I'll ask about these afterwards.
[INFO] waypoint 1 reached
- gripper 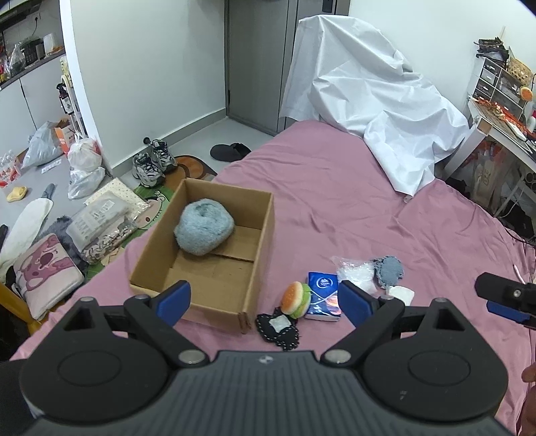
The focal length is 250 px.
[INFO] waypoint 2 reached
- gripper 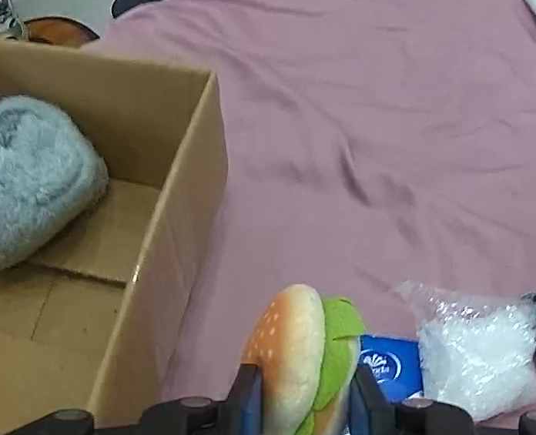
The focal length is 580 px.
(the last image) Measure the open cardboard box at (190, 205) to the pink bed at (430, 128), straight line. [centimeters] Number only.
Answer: 20.4
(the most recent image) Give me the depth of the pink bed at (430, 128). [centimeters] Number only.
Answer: 38.3
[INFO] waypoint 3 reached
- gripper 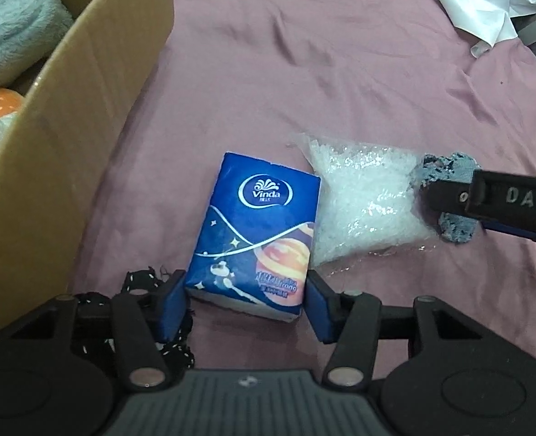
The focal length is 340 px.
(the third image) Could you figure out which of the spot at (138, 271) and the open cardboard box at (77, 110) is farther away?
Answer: spot at (138, 271)
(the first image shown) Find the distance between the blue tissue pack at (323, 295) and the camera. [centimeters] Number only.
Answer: 34.7
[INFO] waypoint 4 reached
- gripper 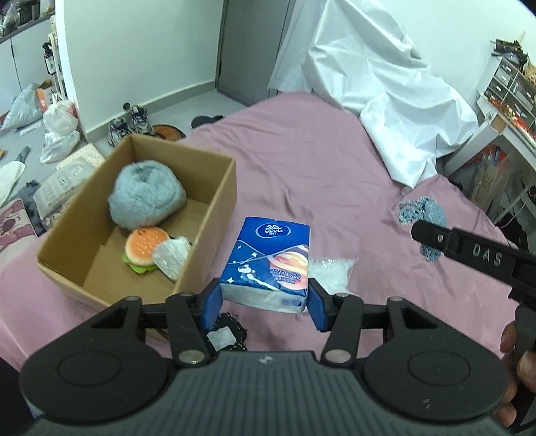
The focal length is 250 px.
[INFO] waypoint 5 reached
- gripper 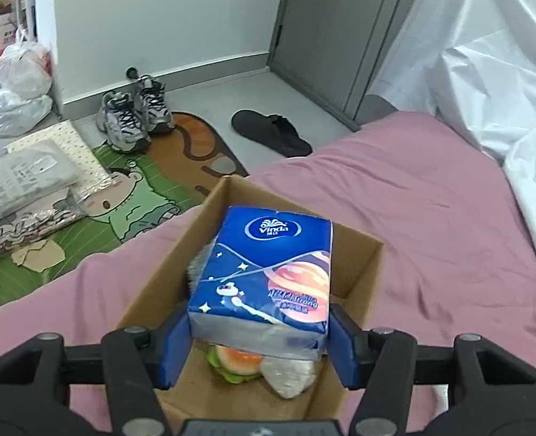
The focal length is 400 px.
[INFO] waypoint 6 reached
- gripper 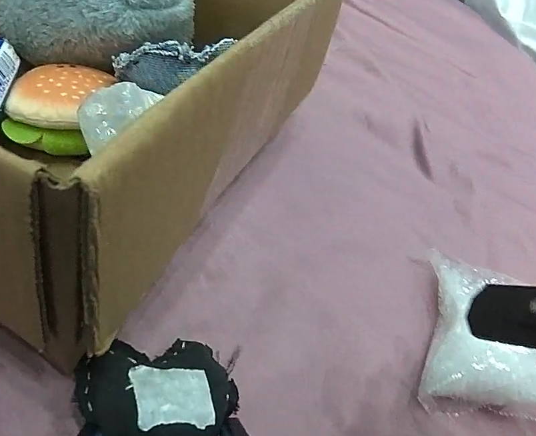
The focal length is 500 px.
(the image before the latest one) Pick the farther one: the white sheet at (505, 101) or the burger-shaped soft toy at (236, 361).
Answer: white sheet
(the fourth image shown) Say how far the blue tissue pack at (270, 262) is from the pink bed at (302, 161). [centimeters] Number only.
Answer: 32.7
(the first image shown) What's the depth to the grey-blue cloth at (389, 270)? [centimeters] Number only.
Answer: 37.1
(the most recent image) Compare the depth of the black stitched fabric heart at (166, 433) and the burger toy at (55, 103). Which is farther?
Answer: burger toy
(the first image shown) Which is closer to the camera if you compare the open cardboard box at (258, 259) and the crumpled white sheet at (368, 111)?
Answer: open cardboard box
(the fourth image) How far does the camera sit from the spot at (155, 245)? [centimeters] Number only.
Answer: 26.6
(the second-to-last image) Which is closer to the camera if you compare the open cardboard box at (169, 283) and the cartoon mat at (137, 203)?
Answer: open cardboard box
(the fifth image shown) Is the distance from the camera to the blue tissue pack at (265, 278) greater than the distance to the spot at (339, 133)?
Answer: no
